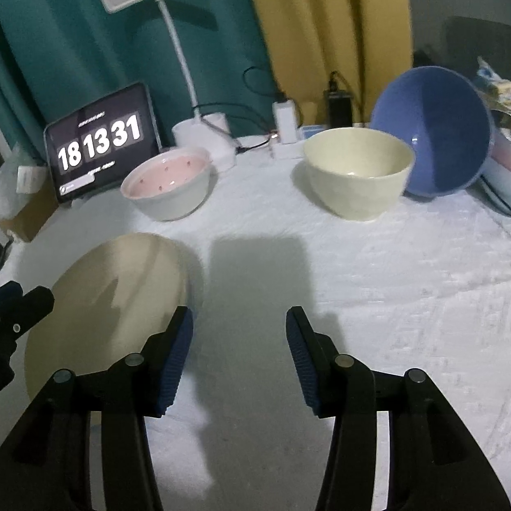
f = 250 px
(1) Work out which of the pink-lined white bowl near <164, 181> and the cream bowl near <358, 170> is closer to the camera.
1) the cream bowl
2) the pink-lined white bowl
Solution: 1
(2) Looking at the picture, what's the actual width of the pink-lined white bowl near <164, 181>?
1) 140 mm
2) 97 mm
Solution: 2
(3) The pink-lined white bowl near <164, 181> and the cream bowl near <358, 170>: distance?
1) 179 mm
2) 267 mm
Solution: 2
